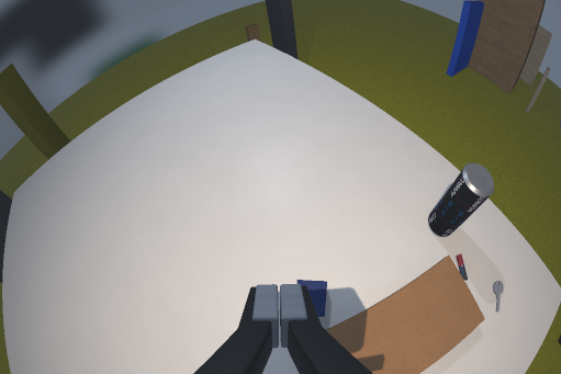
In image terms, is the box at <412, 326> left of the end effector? no
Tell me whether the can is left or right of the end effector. right
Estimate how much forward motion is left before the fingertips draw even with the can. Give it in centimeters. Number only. 15.4
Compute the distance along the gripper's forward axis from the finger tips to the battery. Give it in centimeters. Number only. 17.4
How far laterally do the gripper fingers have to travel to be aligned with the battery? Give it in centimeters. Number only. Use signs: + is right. 29.0
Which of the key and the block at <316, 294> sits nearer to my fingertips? block
